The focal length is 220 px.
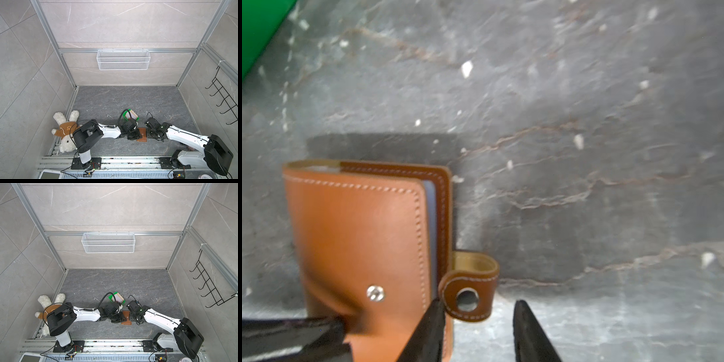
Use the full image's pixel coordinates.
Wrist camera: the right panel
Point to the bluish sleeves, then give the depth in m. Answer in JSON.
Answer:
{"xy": [430, 225], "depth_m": 0.094}

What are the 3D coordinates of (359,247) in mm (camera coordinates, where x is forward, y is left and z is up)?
(97, 54, -27)

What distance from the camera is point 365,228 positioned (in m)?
0.095

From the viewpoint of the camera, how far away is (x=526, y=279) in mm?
116

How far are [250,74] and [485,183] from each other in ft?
0.425

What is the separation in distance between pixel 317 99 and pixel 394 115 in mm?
41

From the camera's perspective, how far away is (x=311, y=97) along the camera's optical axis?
0.111 metres

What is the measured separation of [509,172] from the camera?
0.107 meters

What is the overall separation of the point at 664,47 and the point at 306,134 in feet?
0.554

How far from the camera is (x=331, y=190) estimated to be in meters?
0.094

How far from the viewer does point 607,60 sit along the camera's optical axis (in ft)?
0.311

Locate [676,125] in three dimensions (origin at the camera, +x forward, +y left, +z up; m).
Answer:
(0.096, -0.082, 0.022)

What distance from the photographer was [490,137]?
0.105 metres

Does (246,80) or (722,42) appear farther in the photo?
(246,80)

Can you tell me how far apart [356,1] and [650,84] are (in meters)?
0.133

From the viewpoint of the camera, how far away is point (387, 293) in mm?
101
